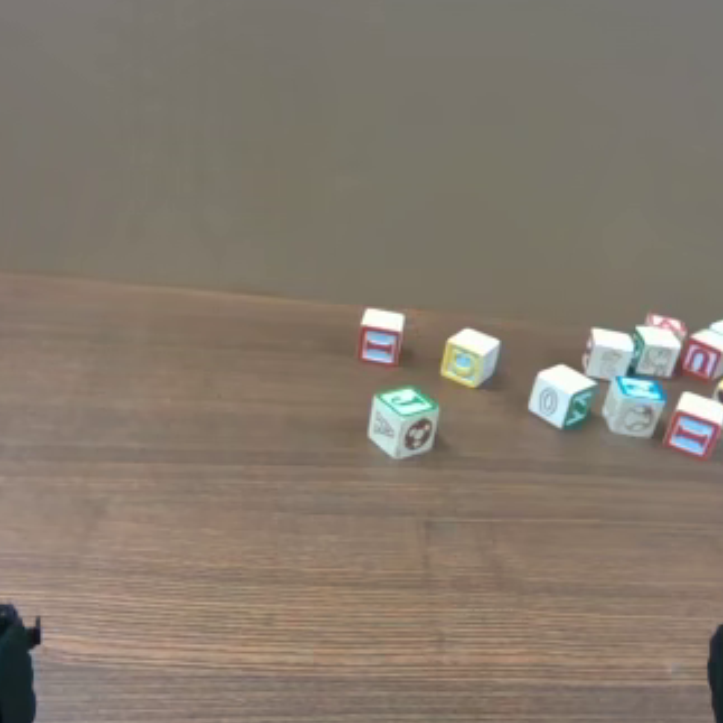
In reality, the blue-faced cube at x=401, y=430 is 4.0 cm wide.
